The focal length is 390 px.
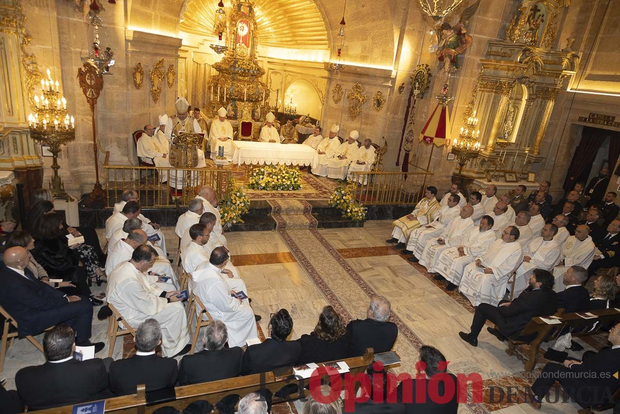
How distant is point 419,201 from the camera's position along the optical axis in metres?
9.87

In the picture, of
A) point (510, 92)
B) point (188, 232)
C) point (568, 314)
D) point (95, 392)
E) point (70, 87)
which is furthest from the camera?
point (510, 92)

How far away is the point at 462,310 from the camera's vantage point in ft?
21.9

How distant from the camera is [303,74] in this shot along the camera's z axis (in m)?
15.9

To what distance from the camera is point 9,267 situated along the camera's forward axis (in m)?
4.20

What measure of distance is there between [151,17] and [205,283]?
7.71 meters

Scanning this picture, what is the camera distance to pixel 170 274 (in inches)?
222

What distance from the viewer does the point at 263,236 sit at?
8547 millimetres

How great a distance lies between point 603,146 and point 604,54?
269 centimetres

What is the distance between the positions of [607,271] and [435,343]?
308cm

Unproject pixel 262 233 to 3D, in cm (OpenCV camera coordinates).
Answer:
(-106, 59, 870)

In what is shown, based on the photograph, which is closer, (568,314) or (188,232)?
(568,314)

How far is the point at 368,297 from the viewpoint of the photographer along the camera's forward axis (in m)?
6.70

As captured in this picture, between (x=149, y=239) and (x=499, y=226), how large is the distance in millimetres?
6858

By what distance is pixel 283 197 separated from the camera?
387 inches

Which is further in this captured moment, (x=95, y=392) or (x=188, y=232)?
(x=188, y=232)

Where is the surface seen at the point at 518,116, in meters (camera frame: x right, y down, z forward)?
(6.21, -2.68, 11.67)

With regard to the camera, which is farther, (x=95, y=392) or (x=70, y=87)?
(x=70, y=87)

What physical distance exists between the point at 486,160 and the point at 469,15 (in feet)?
15.8

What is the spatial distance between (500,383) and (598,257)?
163 inches

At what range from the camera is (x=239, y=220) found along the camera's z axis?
332 inches

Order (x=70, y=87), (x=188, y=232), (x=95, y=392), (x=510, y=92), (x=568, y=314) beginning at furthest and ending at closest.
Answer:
1. (x=510, y=92)
2. (x=70, y=87)
3. (x=188, y=232)
4. (x=568, y=314)
5. (x=95, y=392)

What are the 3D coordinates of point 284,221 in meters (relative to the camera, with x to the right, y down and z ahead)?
(-0.58, 0.34, 9.07)
